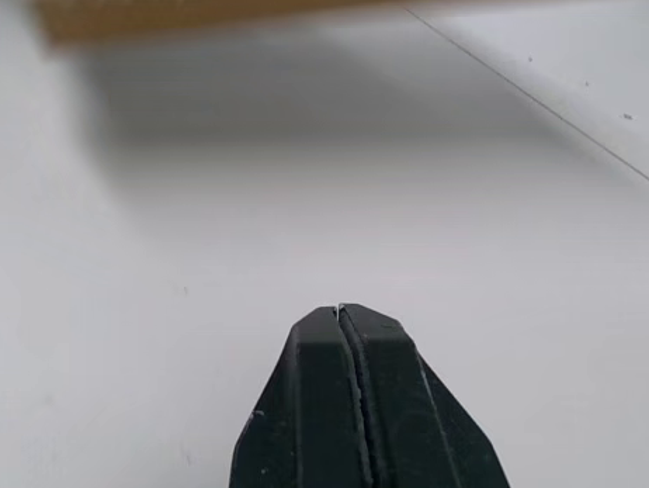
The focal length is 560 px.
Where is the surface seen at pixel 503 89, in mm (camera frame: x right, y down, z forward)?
(76, -65, 244)

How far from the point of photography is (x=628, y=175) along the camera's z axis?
0.223 m

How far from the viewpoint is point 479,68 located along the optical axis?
0.822 ft

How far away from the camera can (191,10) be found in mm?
120

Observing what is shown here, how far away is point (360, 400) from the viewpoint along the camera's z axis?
66mm

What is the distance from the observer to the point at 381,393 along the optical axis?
0.066m

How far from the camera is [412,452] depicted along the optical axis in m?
0.060

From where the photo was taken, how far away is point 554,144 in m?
0.222

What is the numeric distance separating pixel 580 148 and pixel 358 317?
0.592ft

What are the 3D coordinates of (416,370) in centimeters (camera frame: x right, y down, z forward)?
(1.2, 1.6, 7.0)

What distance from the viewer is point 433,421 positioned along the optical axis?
0.064m

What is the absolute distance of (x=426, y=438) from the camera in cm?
6.2

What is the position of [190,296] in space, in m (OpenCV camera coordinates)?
(-0.029, 0.011, 0.118)
